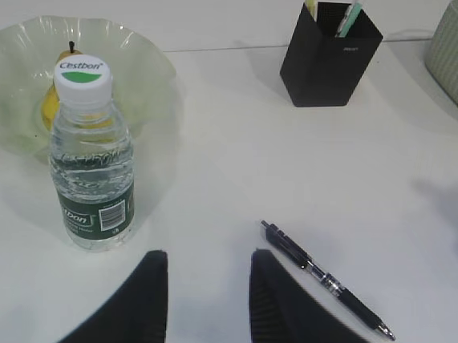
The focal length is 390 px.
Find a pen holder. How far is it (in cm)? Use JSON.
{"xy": [325, 66], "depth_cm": 45.9}
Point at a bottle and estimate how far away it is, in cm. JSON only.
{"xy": [91, 152], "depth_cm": 25.5}
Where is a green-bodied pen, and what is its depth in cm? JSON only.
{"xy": [354, 11], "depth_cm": 47.4}
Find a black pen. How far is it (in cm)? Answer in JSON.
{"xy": [277, 238], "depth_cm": 37.2}
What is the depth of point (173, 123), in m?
0.462
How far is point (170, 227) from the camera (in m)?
0.375
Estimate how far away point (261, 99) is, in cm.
50.9
